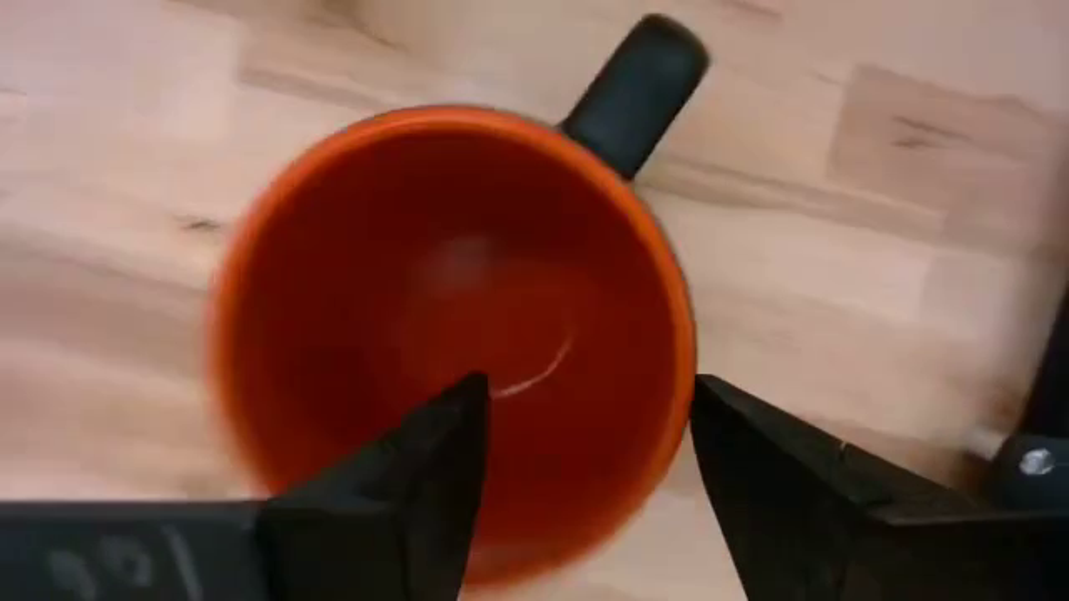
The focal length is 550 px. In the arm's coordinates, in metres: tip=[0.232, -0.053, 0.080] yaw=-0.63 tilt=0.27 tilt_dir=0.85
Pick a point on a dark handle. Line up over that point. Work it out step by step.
Dark handle: at (638, 75)
Spot straight below the gripper: (564, 333)
Offset right in the picture ≈ 0.015 m
Offset up in the picture ≈ 0.074 m
Picture right, in the arm's axes = (cos(yaw), sin(yaw)) = (cos(-0.63), sin(-0.63)) = (0.808, -0.589)
Picture up, in the arm's axes = (-sin(yaw), cos(yaw)) = (0.589, 0.808)
Move = offset right × picture right + offset up × picture up = 0.015 × (0.808, -0.589) + 0.074 × (0.589, 0.808) = (0.056, 0.051) m
Target = tip + move = (0.232, -0.053) + (0.056, 0.051) = (0.288, -0.002) m
Distance to move = √(0.056² + 0.051²) = 0.076 m
Lined up already (within 0.02 m)? 0.076 ≥ 0.02, so no
